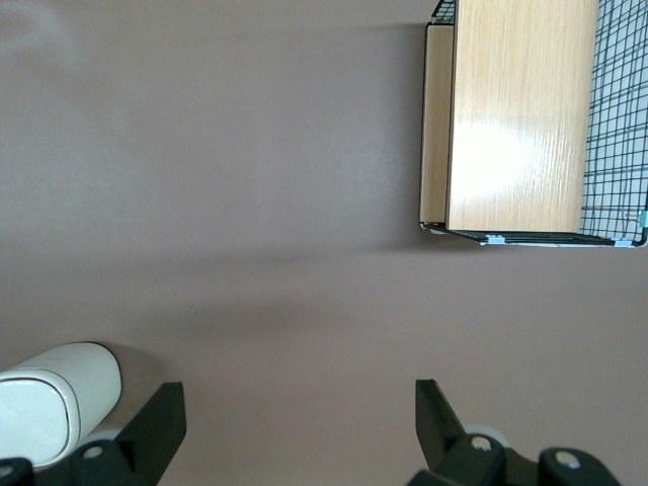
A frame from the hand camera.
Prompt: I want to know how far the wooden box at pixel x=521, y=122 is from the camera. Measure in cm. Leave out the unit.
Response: 44.1

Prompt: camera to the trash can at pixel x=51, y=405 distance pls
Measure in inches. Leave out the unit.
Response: 19.8

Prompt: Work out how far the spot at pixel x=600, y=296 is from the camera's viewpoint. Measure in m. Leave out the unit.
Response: 0.620

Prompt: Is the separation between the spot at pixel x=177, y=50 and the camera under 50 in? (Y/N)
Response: Y

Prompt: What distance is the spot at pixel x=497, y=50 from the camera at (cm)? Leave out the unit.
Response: 43.4

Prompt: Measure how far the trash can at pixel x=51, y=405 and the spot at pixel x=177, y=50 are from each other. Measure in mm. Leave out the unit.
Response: 529

